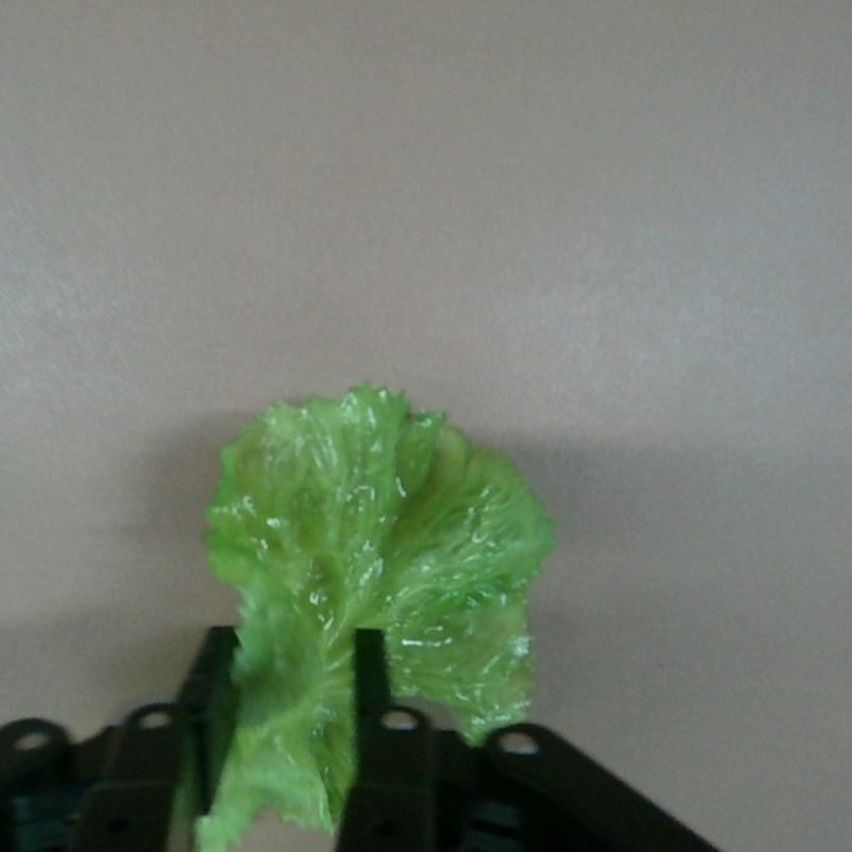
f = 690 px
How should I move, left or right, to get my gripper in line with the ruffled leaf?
right
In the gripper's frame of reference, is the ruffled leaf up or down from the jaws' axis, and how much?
3.1 centimeters up
